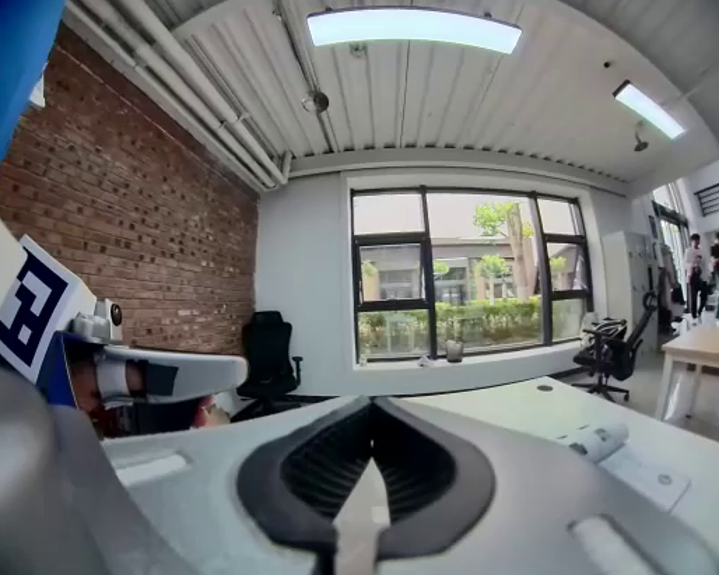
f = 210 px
Q: Depth check: which is nearer the camera, the table seen at x=511, y=406 or pixel x=342, y=172? Use a full sentence.
A: Of the table seen at x=511, y=406 and pixel x=342, y=172, nearest the camera position is the table seen at x=511, y=406.
